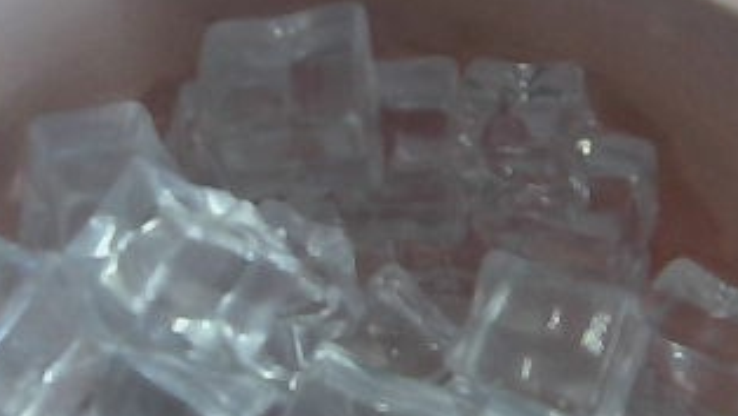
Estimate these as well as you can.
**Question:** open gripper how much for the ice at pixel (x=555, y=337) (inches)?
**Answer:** 0.8

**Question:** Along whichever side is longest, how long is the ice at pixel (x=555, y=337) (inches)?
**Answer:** 1.1

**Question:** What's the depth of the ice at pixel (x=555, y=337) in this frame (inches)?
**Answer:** 6.7

